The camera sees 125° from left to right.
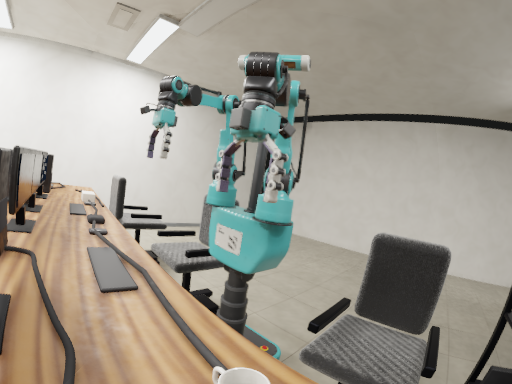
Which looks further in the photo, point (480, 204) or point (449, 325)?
point (480, 204)

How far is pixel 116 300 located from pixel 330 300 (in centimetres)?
242.5

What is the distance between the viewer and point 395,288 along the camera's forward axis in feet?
3.06

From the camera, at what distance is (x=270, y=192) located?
369 millimetres

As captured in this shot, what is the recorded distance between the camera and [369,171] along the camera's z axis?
16.718 ft

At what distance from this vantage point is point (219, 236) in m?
1.07

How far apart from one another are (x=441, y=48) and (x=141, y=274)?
352.9 centimetres

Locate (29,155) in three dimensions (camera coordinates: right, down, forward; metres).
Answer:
(-1.227, -0.198, 0.835)

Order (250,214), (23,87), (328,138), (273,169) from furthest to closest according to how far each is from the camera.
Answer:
1. (328,138)
2. (23,87)
3. (250,214)
4. (273,169)

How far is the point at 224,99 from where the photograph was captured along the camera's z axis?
1.05 m

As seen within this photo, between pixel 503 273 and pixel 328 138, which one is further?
pixel 328 138

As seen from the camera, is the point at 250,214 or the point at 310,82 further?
the point at 310,82

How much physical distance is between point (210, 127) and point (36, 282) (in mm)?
5102

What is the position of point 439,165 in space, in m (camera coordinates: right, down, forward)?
(3.934, -0.568, 3.927)

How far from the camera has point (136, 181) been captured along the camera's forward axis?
4.18m

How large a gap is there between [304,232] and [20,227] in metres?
6.06

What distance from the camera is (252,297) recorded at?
7.560ft

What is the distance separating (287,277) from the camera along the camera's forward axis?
3.04 metres

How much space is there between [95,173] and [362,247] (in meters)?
5.87

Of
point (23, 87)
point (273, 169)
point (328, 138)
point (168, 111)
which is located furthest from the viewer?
point (328, 138)

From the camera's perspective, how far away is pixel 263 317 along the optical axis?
192.3 centimetres

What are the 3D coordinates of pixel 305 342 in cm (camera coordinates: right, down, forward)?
(39.6, 120.5, 158.0)

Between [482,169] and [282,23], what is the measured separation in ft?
15.48
